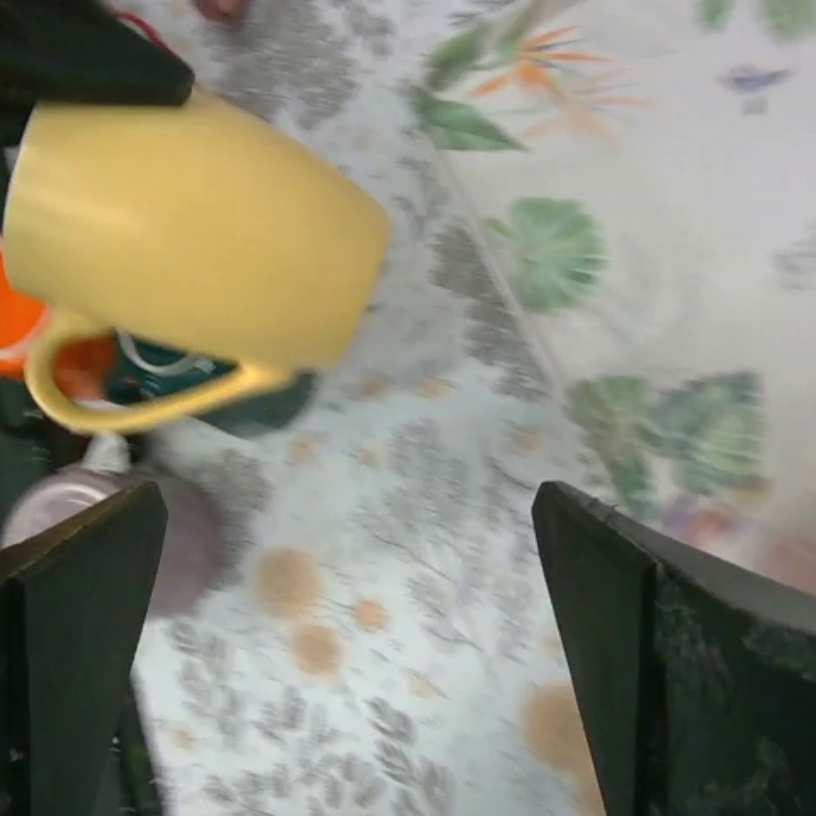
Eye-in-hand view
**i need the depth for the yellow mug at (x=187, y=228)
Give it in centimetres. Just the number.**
18.0

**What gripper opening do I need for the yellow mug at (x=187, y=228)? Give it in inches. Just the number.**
4.4

